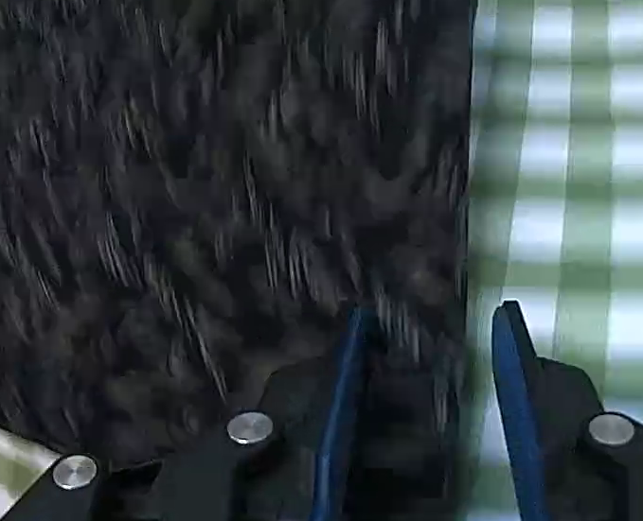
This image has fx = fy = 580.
Prompt: From this vantage point, how far off is the point at (x=416, y=475)?
1) 124 mm 2) 76 mm 3) 46 mm 4) 202 mm
Response: 1) 124 mm

Prompt: Measured from the camera, is the point at (x=561, y=382) farther than the point at (x=584, y=228)?
1) No 2) Yes
Response: 1) No

Prompt: Find out if the point at (x=641, y=257) is farther than 70 mm from the camera
1) No 2) Yes
Response: 2) Yes

Prompt: Ranking the point at (x=623, y=129) and the point at (x=527, y=448) by distance from the camera, which comes out farther?
1) the point at (x=623, y=129) 2) the point at (x=527, y=448)
Response: 1) the point at (x=623, y=129)

Prompt: camera to the point at (x=491, y=226) distance pls
1) 352 mm 2) 36 mm 3) 165 mm 4) 78 mm
Response: 3) 165 mm

Prompt: Straight-line distance, the point at (x=561, y=382) to the point at (x=584, y=228)?
1) 81 mm 2) 38 mm
Response: 1) 81 mm

